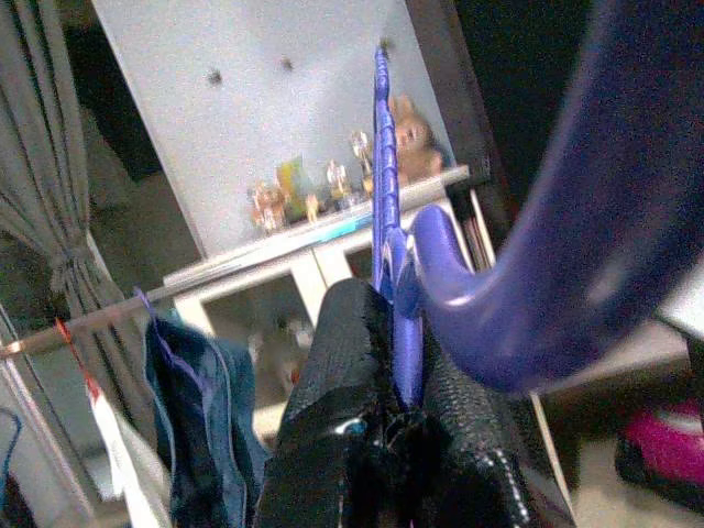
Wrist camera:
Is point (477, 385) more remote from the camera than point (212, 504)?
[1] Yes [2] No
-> 2
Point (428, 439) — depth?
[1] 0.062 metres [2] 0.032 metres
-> 1
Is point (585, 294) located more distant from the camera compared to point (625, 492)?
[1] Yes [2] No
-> 2
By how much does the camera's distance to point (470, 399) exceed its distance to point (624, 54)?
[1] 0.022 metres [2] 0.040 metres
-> 1
